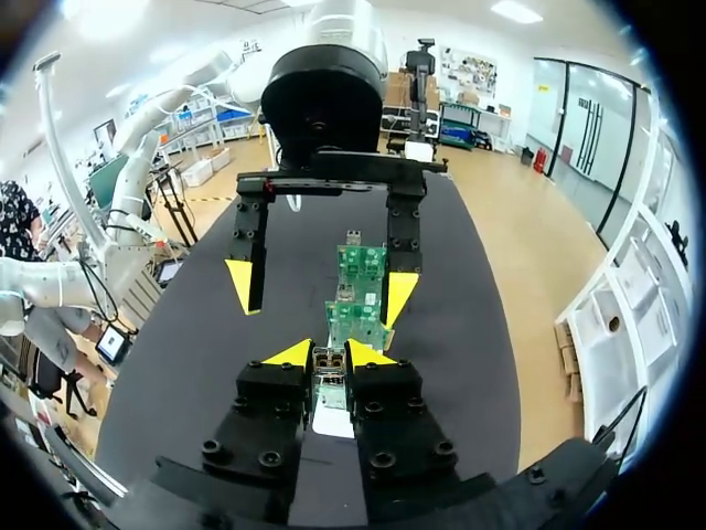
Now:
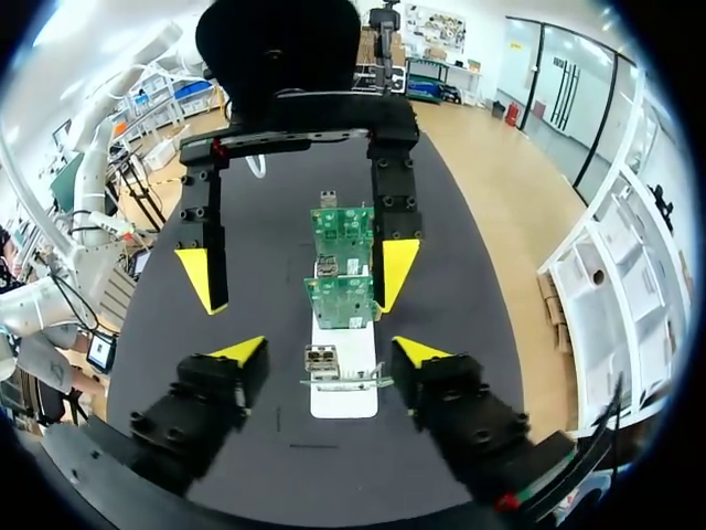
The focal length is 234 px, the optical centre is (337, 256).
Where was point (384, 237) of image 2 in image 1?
[390, 270]
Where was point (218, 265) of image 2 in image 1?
[259, 278]
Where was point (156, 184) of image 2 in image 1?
[190, 201]
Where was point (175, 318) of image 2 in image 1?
[199, 325]
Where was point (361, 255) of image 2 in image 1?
[378, 290]
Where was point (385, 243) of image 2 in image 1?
[390, 275]
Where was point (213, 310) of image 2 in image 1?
[249, 312]
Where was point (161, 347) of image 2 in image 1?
[180, 348]
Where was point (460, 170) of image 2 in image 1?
[487, 218]
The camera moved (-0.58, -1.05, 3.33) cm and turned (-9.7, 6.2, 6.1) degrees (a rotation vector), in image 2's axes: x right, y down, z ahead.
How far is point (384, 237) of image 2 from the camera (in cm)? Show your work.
In image 1: (390, 270)
Lens distortion: small
Without the rotation = (390, 270) rotated by (9.7, -6.2, -6.1) degrees = (363, 226)
Disparity in x = 363 - 384 = -21 px
Pixels from centre = 363 - 337 = 26 px
Depth = (focal length * move right - pixels from centre * move ahead) / disparity = (234 * (-0.58) - 26 * 3.33) / (-21) = (-135.72 - 86.58) / (-21) = -222.3 / (-21) = 10.6 cm
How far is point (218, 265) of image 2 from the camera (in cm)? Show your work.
In image 1: (259, 278)
Lens distortion: too large to triangulate
Depth by eye: about 11.8 cm
